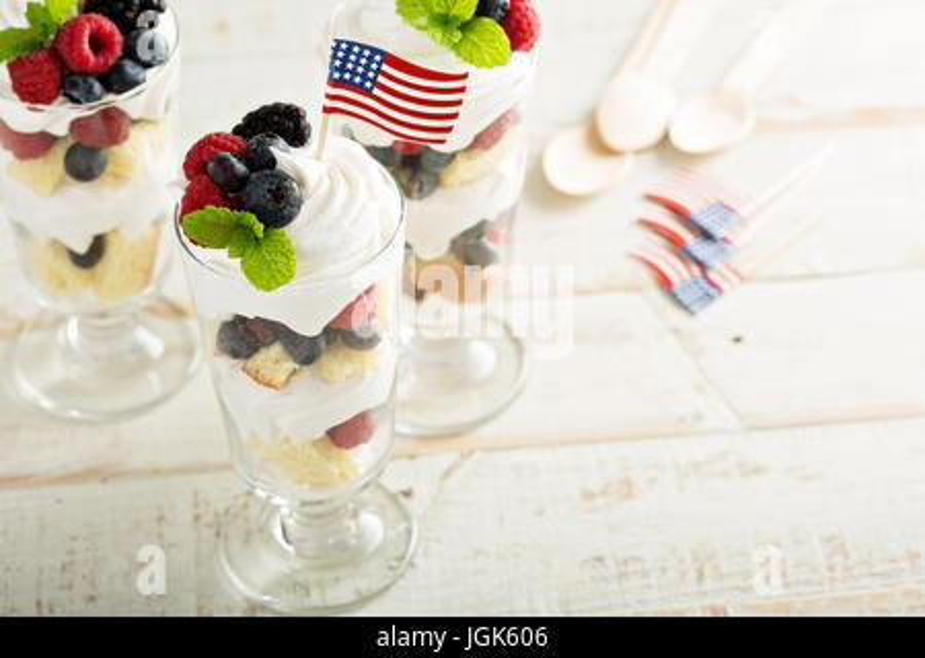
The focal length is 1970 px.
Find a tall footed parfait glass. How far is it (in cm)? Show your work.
Location: (313, 397)
Endpoints: (305, 611), (334, 138)
Apparent size = sqrt((334 - 305)**2 + (611 - 138)**2) = 474 px
Physical size ~ 15.3 cm
Depth = focal length * physical size / apparent size = 1970 * 15.3 / 474 = 63.6 cm
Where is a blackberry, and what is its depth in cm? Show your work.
Location: (276, 124)
Endpoints: (235, 126), (311, 128)
Apparent size = sqrt((311 - 235)**2 + (128 - 126)**2) = 76 px
Physical size ~ 2.4 cm
Depth = focal length * physical size / apparent size = 1970 * 2.4 / 76 = 62.2 cm
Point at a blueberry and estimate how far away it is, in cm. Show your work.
Location: (272, 198)
Endpoints: (249, 179), (297, 216)
Apparent size = sqrt((297 - 249)**2 + (216 - 179)**2) = 61 px
Physical size ~ 1.8 cm
Depth = focal length * physical size / apparent size = 1970 * 1.8 / 61 = 58.1 cm
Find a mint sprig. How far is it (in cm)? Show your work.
Location: (245, 243)
Endpoints: (192, 212), (294, 274)
Apparent size = sqrt((294 - 192)**2 + (274 - 212)**2) = 119 px
Physical size ~ 3.6 cm
Depth = focal length * physical size / apparent size = 1970 * 3.6 / 119 = 59.6 cm
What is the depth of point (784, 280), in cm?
82.1
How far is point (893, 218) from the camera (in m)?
0.849
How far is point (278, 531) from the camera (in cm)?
73.1
